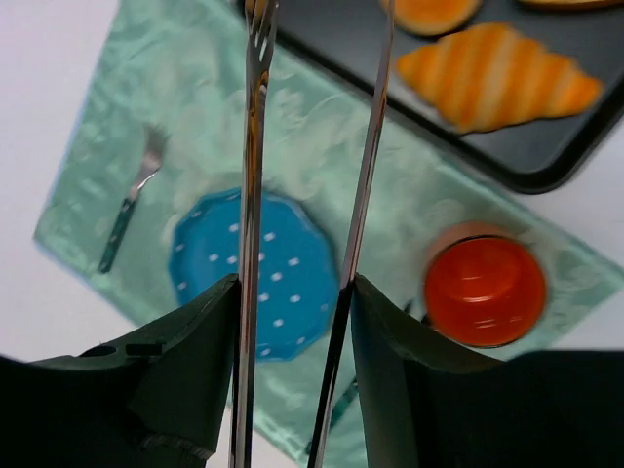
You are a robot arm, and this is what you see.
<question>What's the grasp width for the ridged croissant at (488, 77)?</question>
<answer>7.7 cm</answer>
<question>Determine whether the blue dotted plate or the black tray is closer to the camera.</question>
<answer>The black tray</answer>
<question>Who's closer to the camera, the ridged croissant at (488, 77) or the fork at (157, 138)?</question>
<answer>The ridged croissant</answer>
